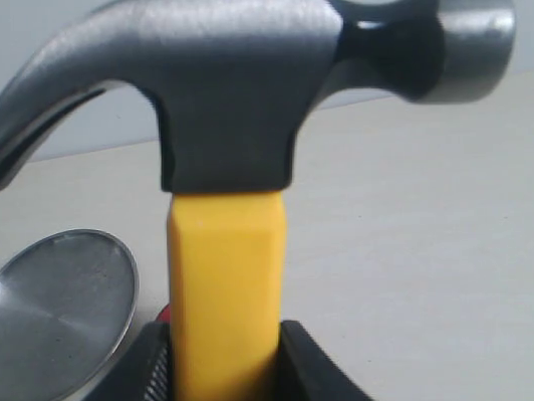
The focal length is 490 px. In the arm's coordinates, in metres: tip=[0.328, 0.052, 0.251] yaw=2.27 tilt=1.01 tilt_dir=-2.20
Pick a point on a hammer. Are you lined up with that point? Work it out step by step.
Hammer: at (233, 73)
Where the gripper would land, going straight down: (224, 360)
Offset right in the image: about 0.023 m
Offset up in the image: about 0.021 m
Image right, in the arm's axes = (cos(yaw), sin(yaw)) = (cos(2.27), sin(2.27)) = (-0.644, 0.765)
Image up, in the arm's axes = (-sin(yaw), cos(yaw)) = (-0.765, -0.644)
Move = offset right * image right + offset up * image up = 0.023 * (-0.644, 0.765) + 0.021 * (-0.765, -0.644) = (-0.031, 0.004) m
Goal = tip + move = (0.328, 0.052) + (-0.031, 0.004) = (0.297, 0.056) m
Distance to move = sqrt((-0.031)^2 + 0.004^2) = 0.031 m
Lined up (within 0.02 m)? 0.031 >= 0.02, so no
